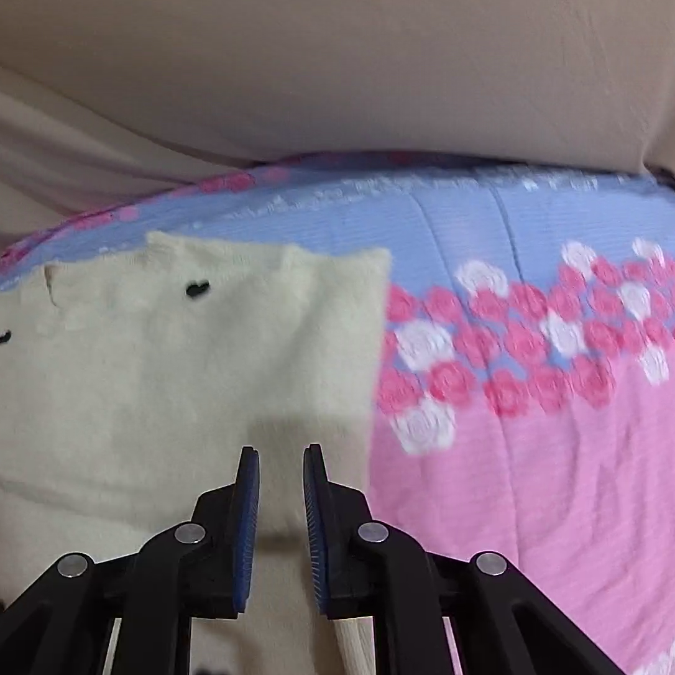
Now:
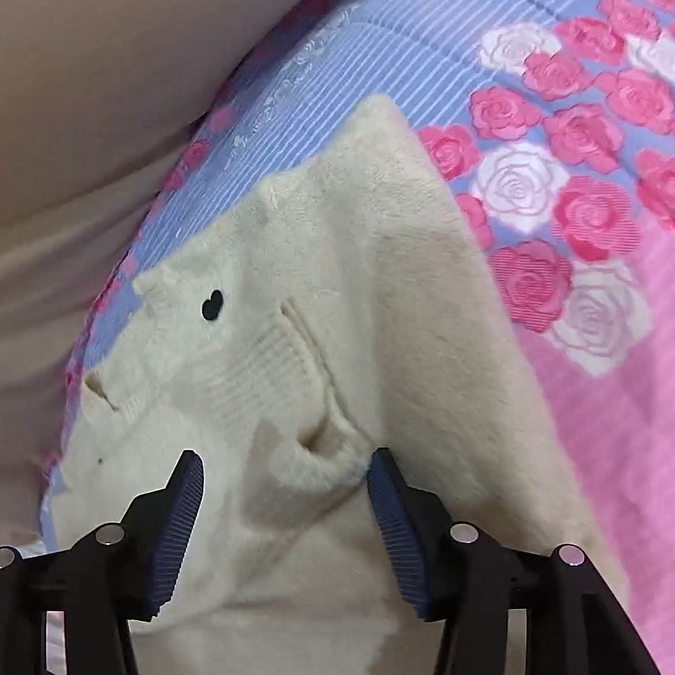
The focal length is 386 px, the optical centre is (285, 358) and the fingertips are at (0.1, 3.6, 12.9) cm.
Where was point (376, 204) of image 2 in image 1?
[346, 305]
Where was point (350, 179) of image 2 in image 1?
[340, 282]
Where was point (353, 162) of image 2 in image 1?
[348, 275]
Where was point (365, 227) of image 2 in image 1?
[331, 313]
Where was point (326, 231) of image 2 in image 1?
[307, 300]
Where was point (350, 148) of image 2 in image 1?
[351, 266]
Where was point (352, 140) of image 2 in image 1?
[355, 263]
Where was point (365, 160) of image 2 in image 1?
[355, 279]
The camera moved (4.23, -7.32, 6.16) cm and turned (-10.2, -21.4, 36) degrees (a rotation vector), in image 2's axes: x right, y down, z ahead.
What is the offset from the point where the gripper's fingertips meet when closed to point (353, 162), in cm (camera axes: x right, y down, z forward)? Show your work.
In image 1: (348, 275)
Lens distortion: too large to triangulate
Depth ≈ 12.8 cm
Right of the camera ≈ 2.5 cm
Down from the camera ≈ -7.3 cm
From the fingertips = (right, down, depth) - fingertips = (2.5, -7.3, 12.8) - (0.1, 3.6, 12.9) = (2.4, -10.9, -0.1) cm
Would closing now pinch that exact spot? no
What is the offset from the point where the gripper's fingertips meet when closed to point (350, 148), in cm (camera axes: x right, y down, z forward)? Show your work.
In image 1: (351, 266)
Lens distortion: too large to triangulate
Depth ≈ 13.0 cm
Right of the camera ≈ 2.5 cm
Down from the camera ≈ -8.0 cm
From the fingertips = (right, down, depth) - fingertips = (2.5, -8.0, 13.0) - (0.1, 3.6, 12.9) = (2.4, -11.6, 0.1) cm
Would closing now pinch that exact spot? no
